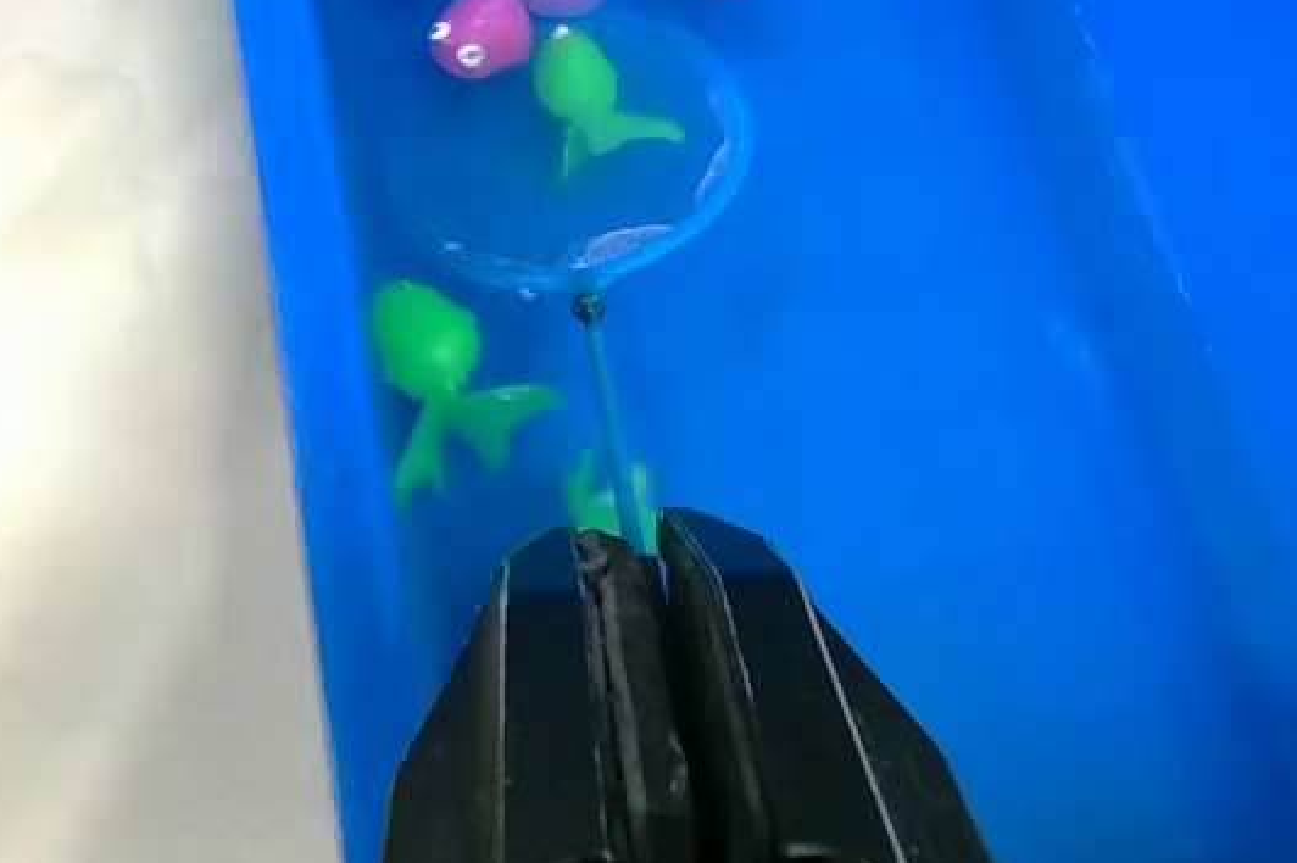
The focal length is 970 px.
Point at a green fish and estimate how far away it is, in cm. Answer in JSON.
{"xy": [591, 88], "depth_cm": 17.7}
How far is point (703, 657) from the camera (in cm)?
7.0
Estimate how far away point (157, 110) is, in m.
0.217
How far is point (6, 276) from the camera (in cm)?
20.3
